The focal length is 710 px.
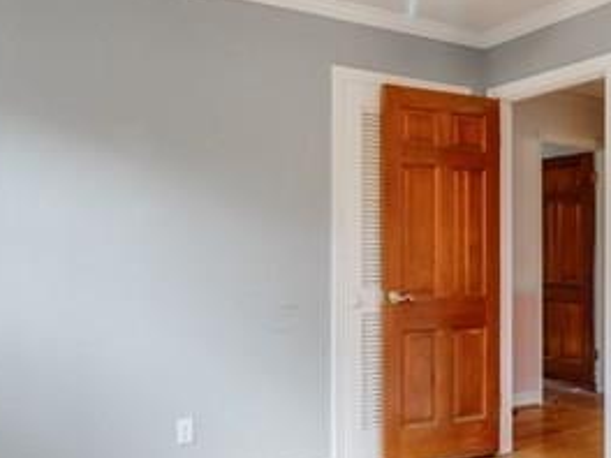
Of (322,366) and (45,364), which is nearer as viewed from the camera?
(45,364)

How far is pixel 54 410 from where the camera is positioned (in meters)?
3.02

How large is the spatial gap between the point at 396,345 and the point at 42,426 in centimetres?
172

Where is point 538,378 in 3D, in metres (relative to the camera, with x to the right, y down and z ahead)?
(1.87, 1.20, 5.46)

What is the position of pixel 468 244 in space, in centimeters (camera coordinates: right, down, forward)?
(92, 9, 391)

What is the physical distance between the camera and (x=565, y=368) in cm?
620

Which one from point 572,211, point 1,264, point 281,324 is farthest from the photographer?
point 572,211

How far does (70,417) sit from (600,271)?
4.62m

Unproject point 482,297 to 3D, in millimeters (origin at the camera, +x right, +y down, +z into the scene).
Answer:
(1012, 392, 3925)

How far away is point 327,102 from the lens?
3712mm

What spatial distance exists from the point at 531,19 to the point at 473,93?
0.54 m

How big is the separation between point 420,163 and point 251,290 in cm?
114

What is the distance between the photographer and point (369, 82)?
151 inches

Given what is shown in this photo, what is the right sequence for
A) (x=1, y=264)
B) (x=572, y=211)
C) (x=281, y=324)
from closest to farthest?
(x=1, y=264) < (x=281, y=324) < (x=572, y=211)

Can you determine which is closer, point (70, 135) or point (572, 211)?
point (70, 135)

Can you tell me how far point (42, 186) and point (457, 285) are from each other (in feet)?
7.01

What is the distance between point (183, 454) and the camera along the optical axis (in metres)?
3.25

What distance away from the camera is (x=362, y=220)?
148 inches

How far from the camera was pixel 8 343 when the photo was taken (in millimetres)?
2961

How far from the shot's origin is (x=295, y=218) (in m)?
3.59

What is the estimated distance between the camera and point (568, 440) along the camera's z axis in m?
4.26

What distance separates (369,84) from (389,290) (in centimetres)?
110

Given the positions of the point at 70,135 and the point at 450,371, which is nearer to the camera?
the point at 70,135
